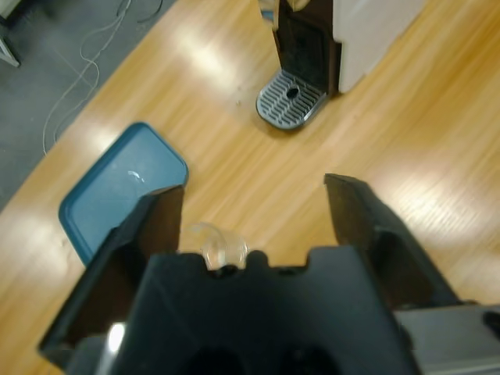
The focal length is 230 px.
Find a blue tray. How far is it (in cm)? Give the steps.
Location: (139, 164)
Edges: (65, 231), (168, 145)
Span in pixels = √((168 - 65)² + (231 - 145)²) = 134 px
Actual span ≈ 24.4 cm
Depth = focal length × actual span / span in pixels = 230 × 24.4 / 134 = 41.9 cm
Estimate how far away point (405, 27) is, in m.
0.313
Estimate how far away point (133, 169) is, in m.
0.406
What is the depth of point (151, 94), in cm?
43.3
